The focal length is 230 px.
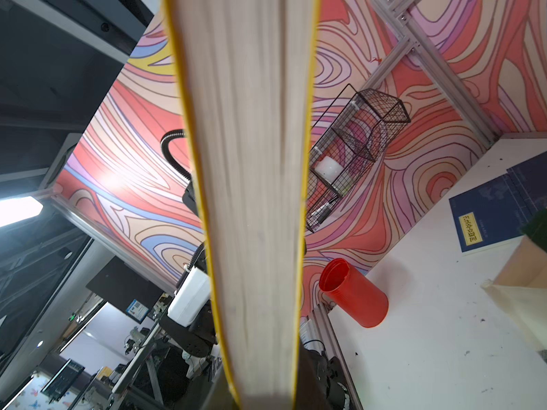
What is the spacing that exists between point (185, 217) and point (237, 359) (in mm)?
710

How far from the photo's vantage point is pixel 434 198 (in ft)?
2.50

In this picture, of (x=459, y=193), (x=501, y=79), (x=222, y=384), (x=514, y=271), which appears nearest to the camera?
(x=222, y=384)

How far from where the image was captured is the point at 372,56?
2.132ft

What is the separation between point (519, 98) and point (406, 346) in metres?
0.61

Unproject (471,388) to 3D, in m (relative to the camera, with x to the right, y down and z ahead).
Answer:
(0.329, 0.285, 0.388)

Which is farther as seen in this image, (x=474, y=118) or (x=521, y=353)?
(x=474, y=118)

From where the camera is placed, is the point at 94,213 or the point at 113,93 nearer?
the point at 113,93

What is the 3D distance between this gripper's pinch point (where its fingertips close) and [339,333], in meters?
0.68

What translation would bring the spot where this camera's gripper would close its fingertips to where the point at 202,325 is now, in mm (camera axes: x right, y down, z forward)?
(-147, 184, 383)

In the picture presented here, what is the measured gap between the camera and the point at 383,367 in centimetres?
51.8

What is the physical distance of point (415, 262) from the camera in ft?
2.06

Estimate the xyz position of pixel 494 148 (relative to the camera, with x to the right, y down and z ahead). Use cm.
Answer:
(63.6, -15.3, 67.3)

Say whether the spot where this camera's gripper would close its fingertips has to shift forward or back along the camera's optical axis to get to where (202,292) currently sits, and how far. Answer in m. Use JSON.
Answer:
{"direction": "forward", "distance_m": 0.319}

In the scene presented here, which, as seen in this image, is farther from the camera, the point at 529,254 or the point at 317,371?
the point at 529,254

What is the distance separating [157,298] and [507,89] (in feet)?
3.84

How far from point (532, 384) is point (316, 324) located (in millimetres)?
510

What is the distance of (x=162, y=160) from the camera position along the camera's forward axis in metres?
0.68

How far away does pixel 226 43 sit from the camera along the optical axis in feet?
0.14

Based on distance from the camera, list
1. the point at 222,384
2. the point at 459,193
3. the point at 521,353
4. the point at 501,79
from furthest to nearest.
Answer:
the point at 459,193, the point at 501,79, the point at 521,353, the point at 222,384

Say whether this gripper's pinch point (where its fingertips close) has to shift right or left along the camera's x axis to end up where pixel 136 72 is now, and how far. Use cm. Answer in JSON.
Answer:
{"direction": "left", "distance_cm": 37.1}

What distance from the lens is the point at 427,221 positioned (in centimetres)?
68.5

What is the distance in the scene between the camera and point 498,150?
0.66 m

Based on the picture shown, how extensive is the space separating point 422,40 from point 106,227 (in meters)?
1.06

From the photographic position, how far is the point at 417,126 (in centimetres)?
71.1

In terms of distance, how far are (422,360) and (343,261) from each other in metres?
0.25

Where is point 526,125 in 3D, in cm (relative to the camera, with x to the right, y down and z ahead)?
(65.1, -19.1, 60.4)
